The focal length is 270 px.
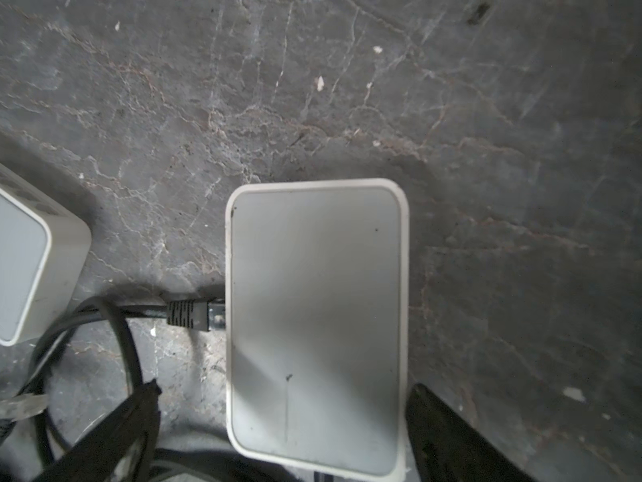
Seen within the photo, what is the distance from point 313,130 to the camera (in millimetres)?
123

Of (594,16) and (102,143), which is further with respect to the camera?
(102,143)

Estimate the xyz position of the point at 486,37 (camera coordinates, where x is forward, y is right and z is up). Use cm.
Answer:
(11.6, 6.4, 7.5)

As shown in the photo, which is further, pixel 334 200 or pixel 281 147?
pixel 281 147

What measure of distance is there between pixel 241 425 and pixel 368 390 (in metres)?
0.054

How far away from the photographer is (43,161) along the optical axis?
0.140m

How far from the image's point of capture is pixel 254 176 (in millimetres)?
127

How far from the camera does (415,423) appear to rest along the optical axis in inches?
3.52

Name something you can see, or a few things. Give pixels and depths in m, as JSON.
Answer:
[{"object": "white switch", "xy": [315, 325], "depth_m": 0.102}, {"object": "black plug", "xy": [198, 319], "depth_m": 0.122}]

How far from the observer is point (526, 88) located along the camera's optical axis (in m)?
0.115

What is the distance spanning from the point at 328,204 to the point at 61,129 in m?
0.166

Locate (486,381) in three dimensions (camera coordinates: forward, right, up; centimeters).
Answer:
(11.8, 6.6, -5.3)

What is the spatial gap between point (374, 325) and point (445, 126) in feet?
0.265

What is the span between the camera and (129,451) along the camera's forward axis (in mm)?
69

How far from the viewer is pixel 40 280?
0.118 meters

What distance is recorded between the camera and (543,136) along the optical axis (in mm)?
115

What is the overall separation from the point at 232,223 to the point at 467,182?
96 mm

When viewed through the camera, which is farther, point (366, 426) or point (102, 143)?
point (102, 143)
